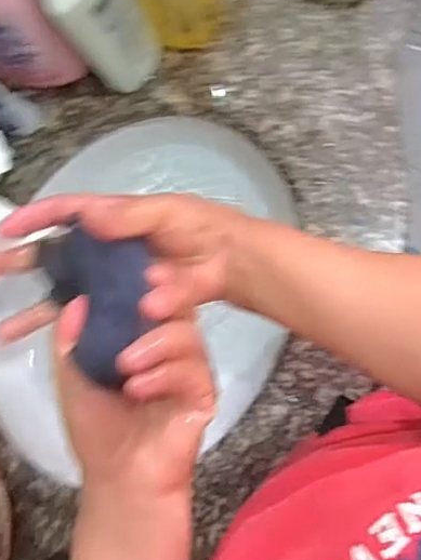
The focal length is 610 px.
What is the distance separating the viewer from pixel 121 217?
36.3 centimetres

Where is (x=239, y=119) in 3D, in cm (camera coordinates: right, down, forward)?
(2.8, -15.3, 56.6)

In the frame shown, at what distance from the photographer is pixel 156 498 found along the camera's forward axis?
362mm

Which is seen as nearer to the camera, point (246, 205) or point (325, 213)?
point (325, 213)

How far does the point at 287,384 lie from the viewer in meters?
0.55

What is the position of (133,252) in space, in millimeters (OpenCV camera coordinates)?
(-46, -17, 373)

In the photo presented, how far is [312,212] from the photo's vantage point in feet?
1.81

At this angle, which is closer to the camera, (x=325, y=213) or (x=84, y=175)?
(x=325, y=213)

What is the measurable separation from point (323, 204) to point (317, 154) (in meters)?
0.05

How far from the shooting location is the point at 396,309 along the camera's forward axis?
0.34 meters

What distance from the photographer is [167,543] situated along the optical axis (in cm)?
36.0

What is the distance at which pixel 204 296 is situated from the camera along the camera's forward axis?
40.9 centimetres

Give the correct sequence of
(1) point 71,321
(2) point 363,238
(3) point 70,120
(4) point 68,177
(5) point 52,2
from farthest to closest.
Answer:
(4) point 68,177
(3) point 70,120
(2) point 363,238
(5) point 52,2
(1) point 71,321

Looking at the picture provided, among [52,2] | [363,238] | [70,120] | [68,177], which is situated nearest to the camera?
[52,2]

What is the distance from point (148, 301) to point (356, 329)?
0.388ft

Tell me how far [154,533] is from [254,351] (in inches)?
13.12

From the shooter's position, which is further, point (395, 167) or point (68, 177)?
point (68, 177)

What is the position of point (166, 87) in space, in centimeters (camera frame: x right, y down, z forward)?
(-4.3, -18.8, 58.0)

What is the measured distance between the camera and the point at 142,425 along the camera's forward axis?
1.195 ft

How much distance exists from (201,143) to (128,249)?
1.146ft

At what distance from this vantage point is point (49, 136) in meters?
0.59

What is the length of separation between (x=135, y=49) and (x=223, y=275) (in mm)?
240
